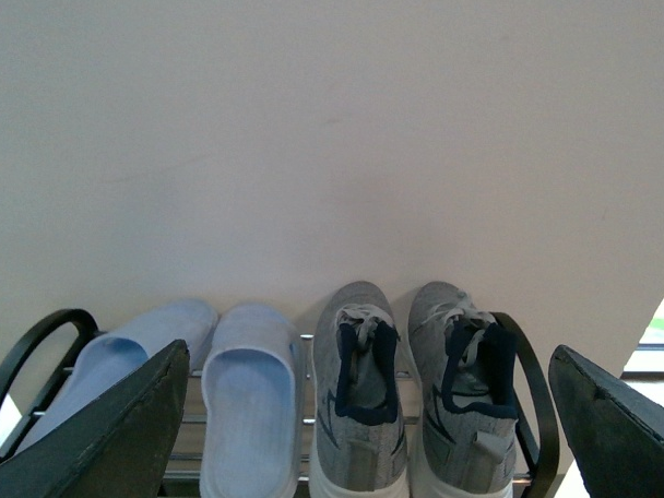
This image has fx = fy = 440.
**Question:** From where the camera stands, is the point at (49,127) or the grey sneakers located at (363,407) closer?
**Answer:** grey sneakers located at (363,407)

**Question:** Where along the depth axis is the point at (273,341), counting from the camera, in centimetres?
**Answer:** 43.8

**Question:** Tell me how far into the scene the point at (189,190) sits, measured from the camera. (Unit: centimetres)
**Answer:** 46.1

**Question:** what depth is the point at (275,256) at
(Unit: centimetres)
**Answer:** 50.6

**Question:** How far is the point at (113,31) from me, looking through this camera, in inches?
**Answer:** 15.2

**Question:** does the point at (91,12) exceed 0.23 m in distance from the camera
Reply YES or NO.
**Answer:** YES

